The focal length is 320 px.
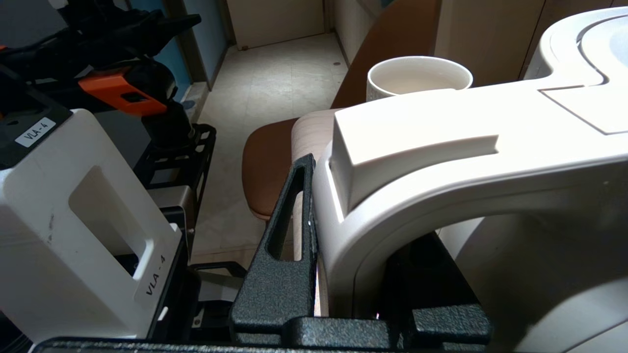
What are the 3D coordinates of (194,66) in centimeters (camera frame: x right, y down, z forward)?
(-102.7, -90.5, 257.6)

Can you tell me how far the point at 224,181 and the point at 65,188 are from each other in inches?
56.04

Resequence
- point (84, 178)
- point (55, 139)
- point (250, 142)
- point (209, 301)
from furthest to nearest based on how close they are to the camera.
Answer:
point (250, 142), point (209, 301), point (84, 178), point (55, 139)

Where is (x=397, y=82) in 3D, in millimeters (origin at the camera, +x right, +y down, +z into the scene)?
(86, -104, 348)

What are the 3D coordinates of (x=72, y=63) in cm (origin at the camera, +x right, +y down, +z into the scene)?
(-44.7, -20.6, 56.3)

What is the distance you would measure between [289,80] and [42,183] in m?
2.577

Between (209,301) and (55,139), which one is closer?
(55,139)

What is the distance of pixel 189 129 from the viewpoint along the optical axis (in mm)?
690

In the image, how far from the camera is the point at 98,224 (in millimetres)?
419

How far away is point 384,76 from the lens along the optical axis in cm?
34.1

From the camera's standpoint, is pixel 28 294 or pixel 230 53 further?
pixel 230 53

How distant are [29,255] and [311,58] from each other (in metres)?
3.100

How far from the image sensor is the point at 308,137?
431 millimetres

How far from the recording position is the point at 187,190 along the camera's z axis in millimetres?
579

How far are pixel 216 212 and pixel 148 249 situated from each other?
110.8cm

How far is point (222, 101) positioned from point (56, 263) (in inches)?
94.47

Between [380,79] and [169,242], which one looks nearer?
[380,79]

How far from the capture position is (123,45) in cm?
54.4

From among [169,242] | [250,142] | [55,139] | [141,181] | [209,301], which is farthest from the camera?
[250,142]

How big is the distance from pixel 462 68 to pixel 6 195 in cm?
40.8

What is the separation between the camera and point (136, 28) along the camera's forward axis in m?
0.531

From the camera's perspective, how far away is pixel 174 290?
480mm

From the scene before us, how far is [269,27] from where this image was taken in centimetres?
355.9
